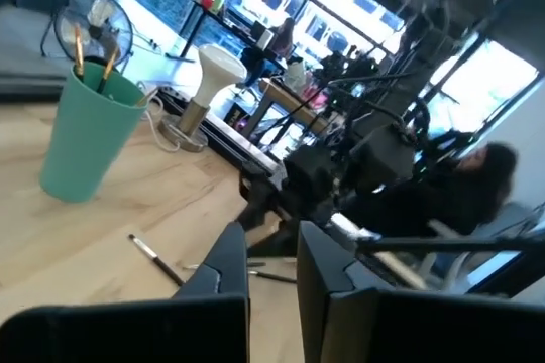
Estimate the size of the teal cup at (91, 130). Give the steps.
Physical size ≈ 14.5 cm
Endpoints: (64, 201), (114, 72)
Apparent size = √((114 − 64)² + (201 − 72)²) = 138 px
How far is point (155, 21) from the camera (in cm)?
410.6
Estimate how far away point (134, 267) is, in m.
0.330
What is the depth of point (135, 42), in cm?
358.7
